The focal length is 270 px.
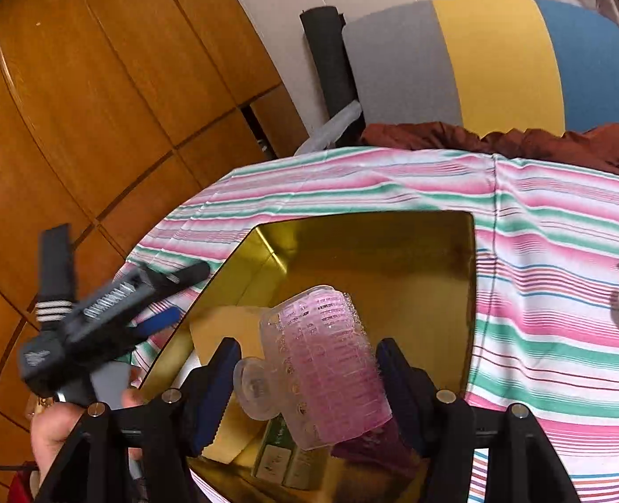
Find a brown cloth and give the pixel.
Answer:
(535, 138)

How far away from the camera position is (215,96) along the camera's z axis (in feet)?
3.14

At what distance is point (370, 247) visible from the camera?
0.30 m

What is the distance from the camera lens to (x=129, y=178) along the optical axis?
2.401 ft

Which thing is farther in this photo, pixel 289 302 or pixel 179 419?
pixel 289 302

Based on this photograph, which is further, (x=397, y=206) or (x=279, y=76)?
(x=279, y=76)

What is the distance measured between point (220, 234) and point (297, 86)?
1.14 metres

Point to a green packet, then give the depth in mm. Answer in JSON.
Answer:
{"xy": [287, 456], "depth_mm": 136}

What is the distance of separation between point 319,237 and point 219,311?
151mm

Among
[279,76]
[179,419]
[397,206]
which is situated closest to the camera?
[179,419]

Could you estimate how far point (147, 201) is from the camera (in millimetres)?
796

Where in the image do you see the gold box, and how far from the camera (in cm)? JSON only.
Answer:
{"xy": [358, 248], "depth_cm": 31.4}

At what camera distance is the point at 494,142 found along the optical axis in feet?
1.20

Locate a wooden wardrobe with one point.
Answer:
(70,116)

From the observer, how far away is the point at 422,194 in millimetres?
335

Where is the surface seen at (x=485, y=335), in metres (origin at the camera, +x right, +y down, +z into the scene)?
(0.142, 0.065, 0.178)

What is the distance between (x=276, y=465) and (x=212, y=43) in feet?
4.47

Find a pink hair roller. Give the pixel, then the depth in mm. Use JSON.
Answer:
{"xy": [331, 359], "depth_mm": 97}

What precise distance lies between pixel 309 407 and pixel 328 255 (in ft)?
0.82

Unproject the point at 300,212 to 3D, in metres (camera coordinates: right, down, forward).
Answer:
(-0.014, -0.063, 0.439)

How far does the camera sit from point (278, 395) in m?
0.10

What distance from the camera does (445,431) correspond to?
0.176ft
